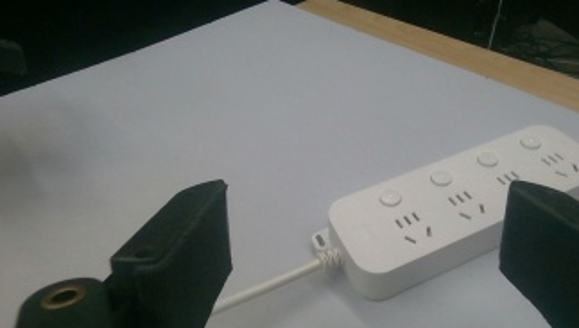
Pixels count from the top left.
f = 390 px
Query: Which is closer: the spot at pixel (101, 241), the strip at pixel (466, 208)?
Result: The strip at pixel (466, 208)
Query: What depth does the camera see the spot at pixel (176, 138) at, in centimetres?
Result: 39.8 cm
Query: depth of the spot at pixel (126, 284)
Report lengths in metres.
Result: 0.067 m
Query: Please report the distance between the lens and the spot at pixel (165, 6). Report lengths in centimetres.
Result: 71.2 cm
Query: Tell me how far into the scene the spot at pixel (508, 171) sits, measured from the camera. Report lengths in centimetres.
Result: 26.5 cm
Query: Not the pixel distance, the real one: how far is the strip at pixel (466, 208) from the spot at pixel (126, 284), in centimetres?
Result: 22.8 cm
